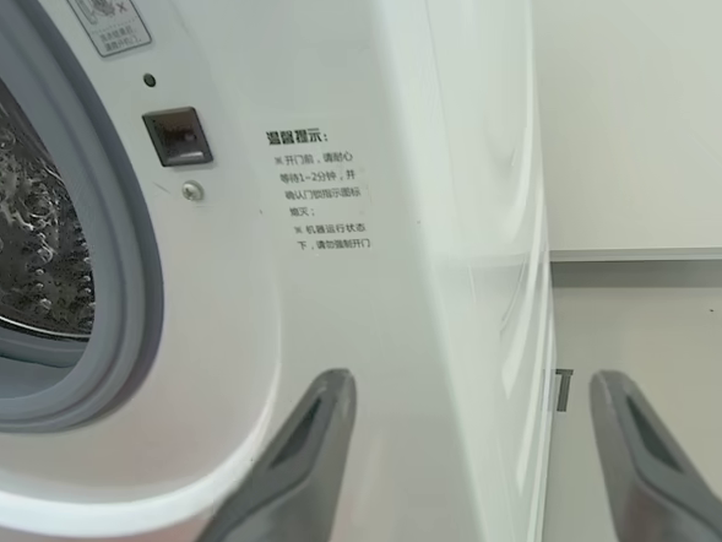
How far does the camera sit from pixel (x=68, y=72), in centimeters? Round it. Estimated at 27 centimeters.
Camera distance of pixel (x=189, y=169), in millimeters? 271 millimeters.
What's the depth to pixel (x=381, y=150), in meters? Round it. I'd say 0.22 meters.
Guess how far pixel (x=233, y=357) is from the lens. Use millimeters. Around 320 millimeters.
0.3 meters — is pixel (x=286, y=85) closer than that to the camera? Yes.
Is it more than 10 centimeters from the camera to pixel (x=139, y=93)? Yes.
